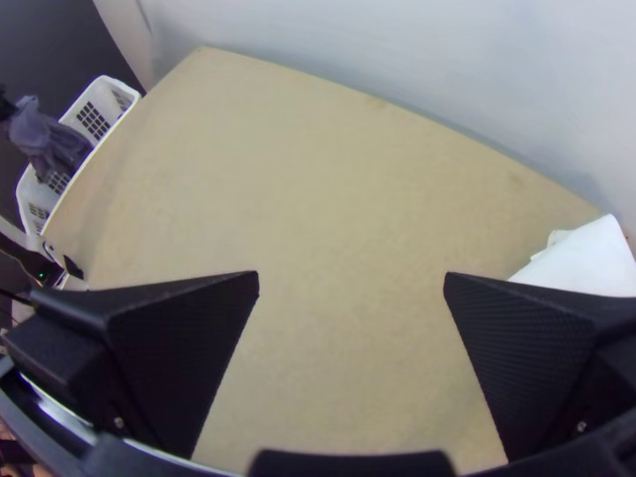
- What's the distance from my viewpoint to pixel (x=489, y=34)? Answer in millimetres.
- Around 331 millimeters.
- From the camera, how far is pixel (x=250, y=400)? Answer in millimetres.
- 391 millimeters from the camera.
- How far is pixel (x=412, y=441) from pixel (x=489, y=34)? Answer in millimetres.
- Best guess: 614 millimeters.
- Seen from the camera, which is farther off, pixel (x=483, y=107) or pixel (x=438, y=338)?
- That would be pixel (x=483, y=107).
